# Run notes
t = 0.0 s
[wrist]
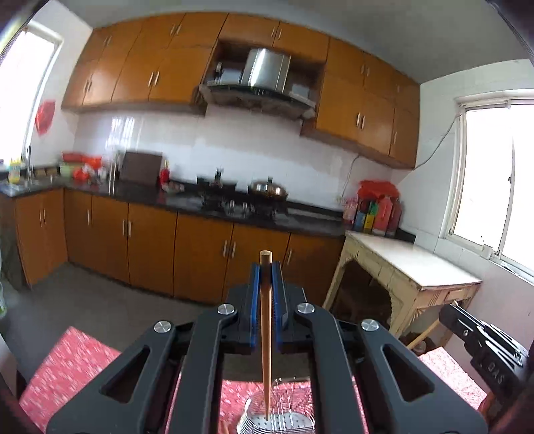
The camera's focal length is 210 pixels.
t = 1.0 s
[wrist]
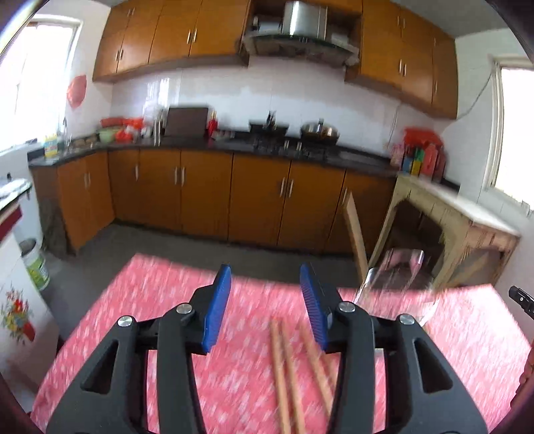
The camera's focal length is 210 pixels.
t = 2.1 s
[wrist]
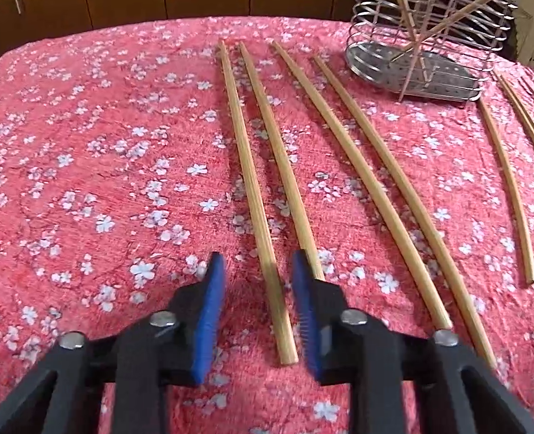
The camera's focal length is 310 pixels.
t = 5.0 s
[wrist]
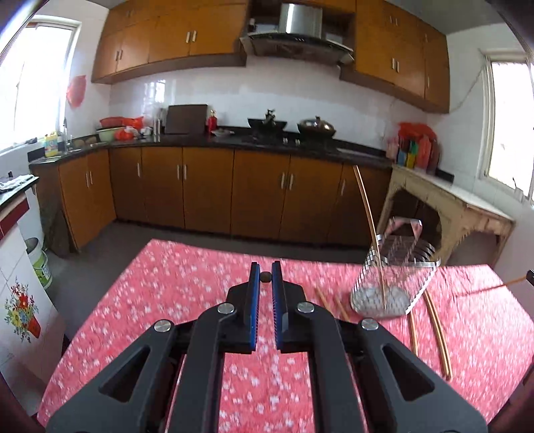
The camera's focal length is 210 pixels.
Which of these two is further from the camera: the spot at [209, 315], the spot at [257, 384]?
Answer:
the spot at [257, 384]
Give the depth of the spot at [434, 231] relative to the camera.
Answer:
1.09 m
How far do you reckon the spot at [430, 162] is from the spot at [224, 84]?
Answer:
2.00 m
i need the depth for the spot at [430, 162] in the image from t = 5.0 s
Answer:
1.39 m
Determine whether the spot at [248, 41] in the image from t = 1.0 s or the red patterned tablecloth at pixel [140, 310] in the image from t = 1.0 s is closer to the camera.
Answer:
the red patterned tablecloth at pixel [140, 310] in the image from t = 1.0 s
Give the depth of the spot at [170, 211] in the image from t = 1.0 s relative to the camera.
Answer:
1.43 m
